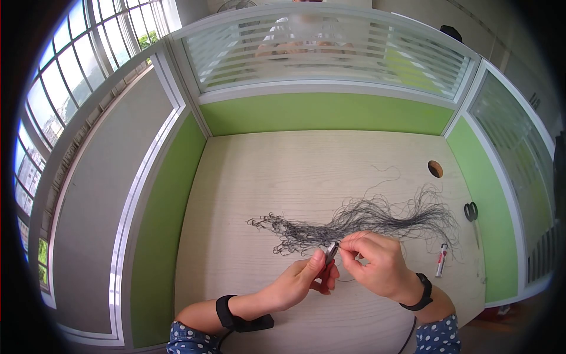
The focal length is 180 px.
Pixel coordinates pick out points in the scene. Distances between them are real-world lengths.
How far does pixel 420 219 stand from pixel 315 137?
339mm

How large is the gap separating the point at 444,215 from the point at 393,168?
0.615 feet

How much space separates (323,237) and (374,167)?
0.214 m

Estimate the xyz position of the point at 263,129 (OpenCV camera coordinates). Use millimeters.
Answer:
(-83, -134, 484)

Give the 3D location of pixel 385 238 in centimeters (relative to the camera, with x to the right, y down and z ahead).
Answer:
(11.1, 7.2, 18.8)

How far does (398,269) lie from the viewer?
166 millimetres

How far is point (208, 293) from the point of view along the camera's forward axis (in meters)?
0.284

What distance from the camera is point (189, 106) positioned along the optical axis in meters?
0.379

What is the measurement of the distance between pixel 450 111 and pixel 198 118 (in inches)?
30.07

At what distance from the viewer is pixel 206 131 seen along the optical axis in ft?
1.576

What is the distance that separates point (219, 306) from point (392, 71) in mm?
1079

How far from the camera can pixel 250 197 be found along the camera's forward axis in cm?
39.3

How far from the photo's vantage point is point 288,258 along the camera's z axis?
1.061 ft

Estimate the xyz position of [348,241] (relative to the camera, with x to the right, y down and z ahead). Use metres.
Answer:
(0.070, 0.079, 0.210)

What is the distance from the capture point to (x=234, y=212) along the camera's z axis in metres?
0.376

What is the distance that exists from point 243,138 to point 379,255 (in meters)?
0.437

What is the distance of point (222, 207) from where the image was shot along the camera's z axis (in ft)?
1.261

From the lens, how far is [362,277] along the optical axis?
186 mm
